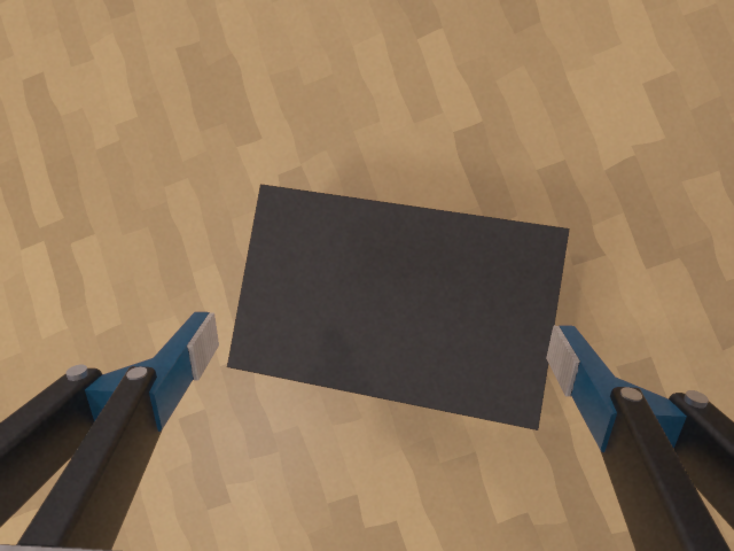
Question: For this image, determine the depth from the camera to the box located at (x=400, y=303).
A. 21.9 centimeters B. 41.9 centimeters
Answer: A

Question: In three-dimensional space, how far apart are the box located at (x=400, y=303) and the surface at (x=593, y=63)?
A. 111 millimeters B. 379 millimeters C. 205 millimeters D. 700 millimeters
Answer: C

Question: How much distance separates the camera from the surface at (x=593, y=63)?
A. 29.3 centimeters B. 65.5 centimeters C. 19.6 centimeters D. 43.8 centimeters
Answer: A

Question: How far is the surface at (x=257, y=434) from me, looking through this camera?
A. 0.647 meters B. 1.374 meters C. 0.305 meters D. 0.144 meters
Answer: C

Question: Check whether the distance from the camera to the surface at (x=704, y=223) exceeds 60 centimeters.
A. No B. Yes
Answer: A

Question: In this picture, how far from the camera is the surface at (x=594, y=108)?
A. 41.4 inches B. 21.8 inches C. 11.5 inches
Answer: C

